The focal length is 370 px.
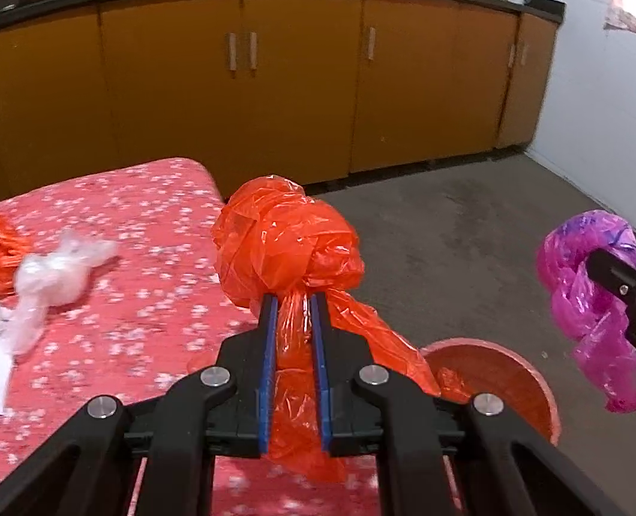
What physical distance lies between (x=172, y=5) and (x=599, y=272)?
0.983 m

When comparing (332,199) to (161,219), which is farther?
(332,199)

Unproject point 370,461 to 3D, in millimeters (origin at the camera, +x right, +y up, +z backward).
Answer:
(33, -125, -200)

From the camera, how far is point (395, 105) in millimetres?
1189

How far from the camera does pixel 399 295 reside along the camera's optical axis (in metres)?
0.983

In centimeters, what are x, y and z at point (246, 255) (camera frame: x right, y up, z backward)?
(-2.3, 0.1, -12.1)

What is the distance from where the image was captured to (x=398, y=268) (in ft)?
3.474

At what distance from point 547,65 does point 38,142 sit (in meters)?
2.098

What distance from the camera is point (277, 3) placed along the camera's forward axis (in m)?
0.813

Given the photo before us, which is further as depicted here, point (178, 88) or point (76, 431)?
point (178, 88)

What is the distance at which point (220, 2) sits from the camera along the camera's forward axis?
0.753m

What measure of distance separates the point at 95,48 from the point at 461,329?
117.9 centimetres

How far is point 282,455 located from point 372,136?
1255 millimetres

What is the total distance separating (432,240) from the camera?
1.165 meters

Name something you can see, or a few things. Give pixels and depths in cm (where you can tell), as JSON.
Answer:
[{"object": "orange bin", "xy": [507, 380], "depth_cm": 53.2}, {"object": "clear bag", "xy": [57, 284]}, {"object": "knotted orange plastic bag", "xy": [288, 251], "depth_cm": 11.4}, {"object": "red flowered cloth", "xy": [117, 362], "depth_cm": 23.4}]

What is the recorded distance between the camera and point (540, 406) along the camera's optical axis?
0.465m

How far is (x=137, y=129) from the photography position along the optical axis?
0.879 meters

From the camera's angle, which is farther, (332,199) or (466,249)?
(332,199)
